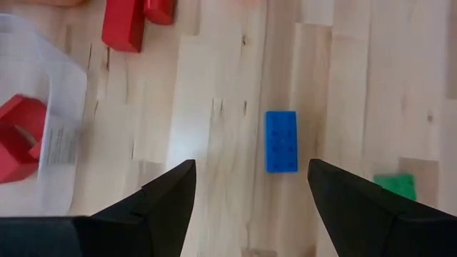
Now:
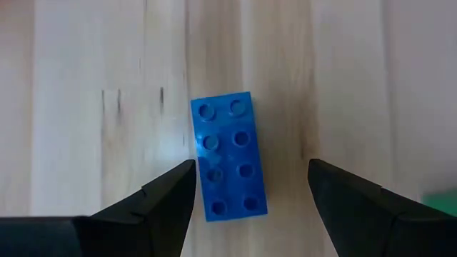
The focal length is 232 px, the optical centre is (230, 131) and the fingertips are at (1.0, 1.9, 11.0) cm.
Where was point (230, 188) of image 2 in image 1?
[282, 156]
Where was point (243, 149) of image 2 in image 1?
[290, 139]
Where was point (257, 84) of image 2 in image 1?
[297, 102]
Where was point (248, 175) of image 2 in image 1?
[291, 151]
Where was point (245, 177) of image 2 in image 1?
[290, 151]
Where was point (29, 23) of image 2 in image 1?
[176, 56]
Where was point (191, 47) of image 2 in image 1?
[263, 80]
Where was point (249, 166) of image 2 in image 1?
[292, 147]
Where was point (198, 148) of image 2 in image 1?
[269, 136]
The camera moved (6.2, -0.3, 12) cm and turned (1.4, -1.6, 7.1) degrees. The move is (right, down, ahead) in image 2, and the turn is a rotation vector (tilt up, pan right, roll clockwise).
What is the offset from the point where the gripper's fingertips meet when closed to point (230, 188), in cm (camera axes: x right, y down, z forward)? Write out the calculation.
Match in image 1: (282, 156)
Lens distortion: small
Without the rotation = (282, 156) rotated by (-1.4, 1.6, -7.1) degrees = (292, 155)
Parallax in x = 292 - 230 = 62 px
Pixels from centre = 292 - 230 = 62 px
Depth = (focal length * move right - pixels from centre * move ahead) / parallax = (232 * 6.2 - 62 * 12) / 62 = (1438.4 - 744) / 62 = 694.4 / 62 = 11.2 cm
Right of the camera = (x - centre x) * depth / focal length = (230 - 230) * 11.2 / 232 = 0.0 cm
Down from the camera = (y - centre y) * depth / focal length = (188 - 131) * 11.2 / 232 = 2.8 cm
From the fingertips = (right, down, depth) - fingertips = (0.0, 2.8, 11.2) - (1.0, 1.9, 11.0) = (-1.0, 0.9, 0.2) cm
Between the fingers? yes
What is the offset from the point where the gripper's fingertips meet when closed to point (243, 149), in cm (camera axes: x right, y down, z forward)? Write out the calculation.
Match in image 1: (290, 139)
Lens distortion: small
Without the rotation = (290, 139) rotated by (-1.4, 1.6, -7.1) degrees = (298, 137)
Parallax in x = 298 - 243 = 55 px
Pixels from centre = 298 - 230 = 68 px
Depth = (focal length * move right - pixels from centre * move ahead) / parallax = (232 * 6.2 - 68 * 12) / 55 = (1438.4 - 816) / 55 = 622.4 / 55 = 11.3 cm
Right of the camera = (x - centre x) * depth / focal length = (243 - 230) * 11.3 / 232 = 0.6 cm
Down from the camera = (y - centre y) * depth / focal length = (149 - 131) * 11.3 / 232 = 0.9 cm
From the fingertips = (right, down, depth) - fingertips = (0.6, 0.9, 11.3) - (1.0, 1.9, 11.0) = (-0.4, -1.0, 0.3) cm
Between the fingers? maybe
